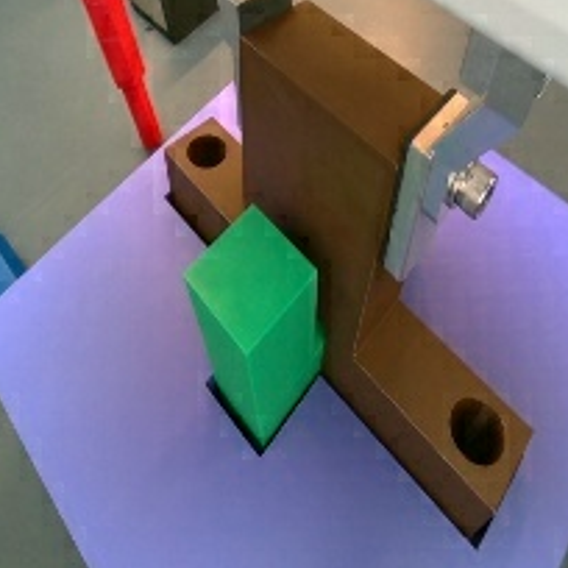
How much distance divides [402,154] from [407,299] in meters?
0.088

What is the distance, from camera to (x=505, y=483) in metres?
0.150

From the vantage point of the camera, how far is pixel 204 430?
0.177m

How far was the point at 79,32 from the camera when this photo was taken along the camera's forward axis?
1.234ft

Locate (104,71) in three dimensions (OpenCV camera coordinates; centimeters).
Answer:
(-14.6, -13.0, 35.3)

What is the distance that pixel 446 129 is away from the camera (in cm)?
10.7

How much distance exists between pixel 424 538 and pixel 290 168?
10.9 centimetres

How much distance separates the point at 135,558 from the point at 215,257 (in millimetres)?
88

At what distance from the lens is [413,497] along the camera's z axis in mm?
161

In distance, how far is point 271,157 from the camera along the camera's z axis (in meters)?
0.157

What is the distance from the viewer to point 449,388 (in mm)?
167

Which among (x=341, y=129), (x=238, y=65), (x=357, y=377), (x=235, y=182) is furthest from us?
(x=235, y=182)

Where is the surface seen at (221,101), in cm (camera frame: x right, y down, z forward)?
(-3.6, -7.9, 25.0)

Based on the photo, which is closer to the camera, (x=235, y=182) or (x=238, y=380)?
(x=238, y=380)

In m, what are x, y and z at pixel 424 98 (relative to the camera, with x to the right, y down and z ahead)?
(0.042, -0.041, 0.126)

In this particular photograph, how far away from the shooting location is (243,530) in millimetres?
161

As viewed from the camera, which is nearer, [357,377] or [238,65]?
[238,65]

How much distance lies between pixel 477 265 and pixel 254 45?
0.126 m

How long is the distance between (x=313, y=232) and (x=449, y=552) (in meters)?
0.098

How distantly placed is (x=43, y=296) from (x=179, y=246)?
0.213 feet

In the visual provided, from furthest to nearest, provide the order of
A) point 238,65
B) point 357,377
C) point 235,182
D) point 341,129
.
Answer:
1. point 235,182
2. point 357,377
3. point 238,65
4. point 341,129

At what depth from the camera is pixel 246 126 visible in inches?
6.32

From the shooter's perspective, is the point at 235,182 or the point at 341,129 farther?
the point at 235,182
